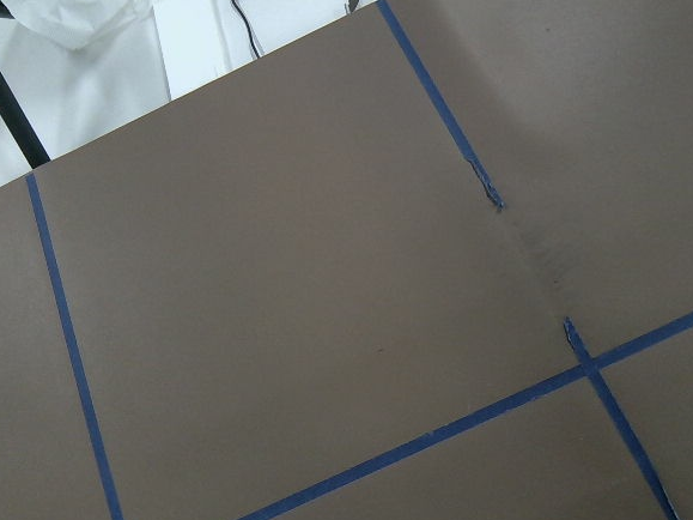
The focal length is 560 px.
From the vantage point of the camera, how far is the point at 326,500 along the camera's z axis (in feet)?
1.439

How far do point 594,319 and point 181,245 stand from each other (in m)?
0.369

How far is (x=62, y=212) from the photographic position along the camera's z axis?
1.851 feet

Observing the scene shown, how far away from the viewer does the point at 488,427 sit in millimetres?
431

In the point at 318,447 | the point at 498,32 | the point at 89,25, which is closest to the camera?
the point at 318,447

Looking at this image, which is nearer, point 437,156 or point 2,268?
point 437,156

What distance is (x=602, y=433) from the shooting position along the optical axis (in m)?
0.414

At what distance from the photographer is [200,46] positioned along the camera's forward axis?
2.314 ft

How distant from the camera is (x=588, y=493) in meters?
0.405

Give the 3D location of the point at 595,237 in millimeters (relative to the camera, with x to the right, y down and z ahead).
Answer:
(205, -18, 457)

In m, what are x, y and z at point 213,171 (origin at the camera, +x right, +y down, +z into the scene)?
(-0.129, -0.085, 0.544)

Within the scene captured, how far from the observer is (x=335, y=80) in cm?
54.7

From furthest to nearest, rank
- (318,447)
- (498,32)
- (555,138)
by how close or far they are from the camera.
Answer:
(498,32), (555,138), (318,447)

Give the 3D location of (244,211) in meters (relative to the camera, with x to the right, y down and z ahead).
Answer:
(-0.095, -0.045, 0.525)

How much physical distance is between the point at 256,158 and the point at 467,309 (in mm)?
245

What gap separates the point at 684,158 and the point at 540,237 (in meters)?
0.136

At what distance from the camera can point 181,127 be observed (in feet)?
1.855

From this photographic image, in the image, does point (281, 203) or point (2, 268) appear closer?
point (281, 203)

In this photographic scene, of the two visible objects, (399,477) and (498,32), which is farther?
(498,32)

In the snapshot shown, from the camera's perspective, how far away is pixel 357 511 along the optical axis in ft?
1.416

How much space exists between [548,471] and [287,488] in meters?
0.204

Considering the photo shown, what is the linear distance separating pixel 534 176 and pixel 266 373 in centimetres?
28.7

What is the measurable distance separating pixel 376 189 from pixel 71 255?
0.305 meters
